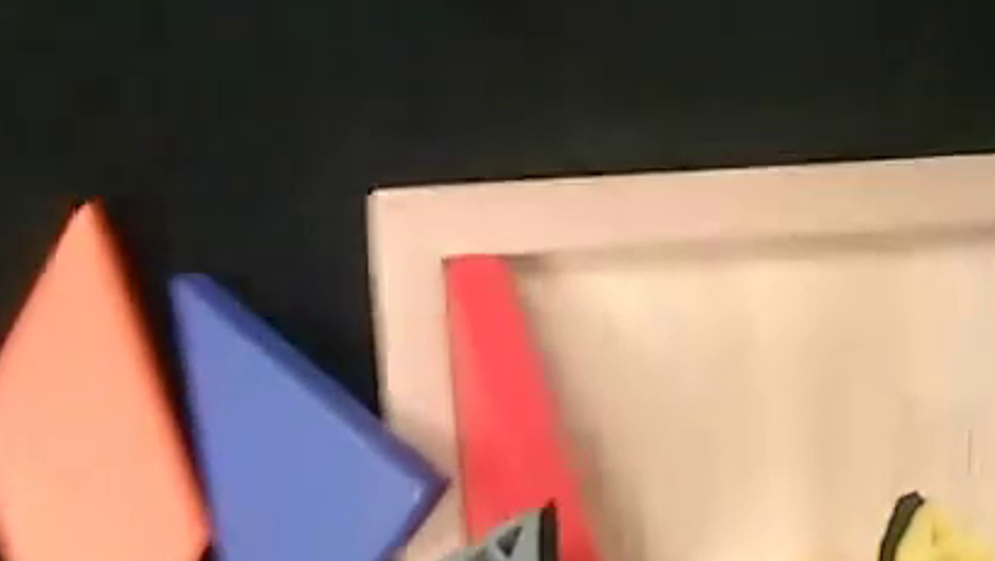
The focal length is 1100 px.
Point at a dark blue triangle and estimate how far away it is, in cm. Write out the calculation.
Location: (288, 476)
Endpoints: (206, 489), (413, 453)
Apparent size = sqrt((413 - 206)^2 + (489 - 453)^2) = 210 px
Physical size: about 3.0 cm
Depth = focal length * physical size / apparent size = 1100 * 3.0 / 210 = 15.7 cm
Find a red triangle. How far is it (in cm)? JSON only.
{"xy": [508, 403], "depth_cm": 16.0}
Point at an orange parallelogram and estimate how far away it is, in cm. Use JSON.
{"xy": [84, 471], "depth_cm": 15.4}
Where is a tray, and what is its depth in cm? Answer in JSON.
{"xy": [764, 198], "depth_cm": 17.0}
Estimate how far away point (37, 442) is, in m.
0.153
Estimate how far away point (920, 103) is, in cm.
17.6
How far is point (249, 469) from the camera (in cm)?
15.5
